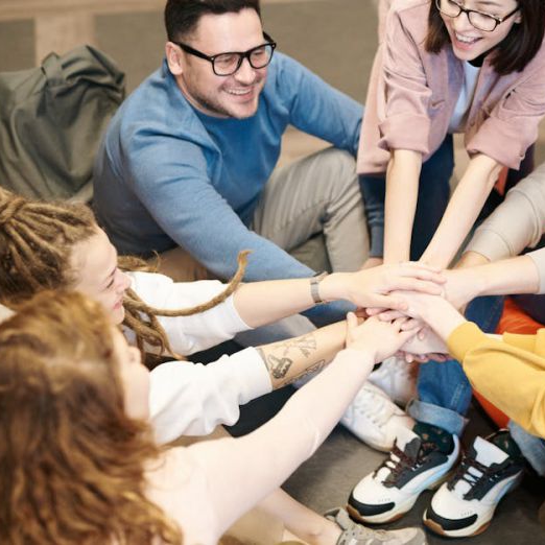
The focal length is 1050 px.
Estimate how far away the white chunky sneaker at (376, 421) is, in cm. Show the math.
Edge pixels: (359, 391), (409, 432)
True size across the line of sight ≈ 16.8 cm
Size in the image = sqrt((409 - 359)^2 + (432 - 391)^2) = 65 px
Depth = focal length * true size / size in the image = 1050 * 16.8 / 65 = 271.4 cm
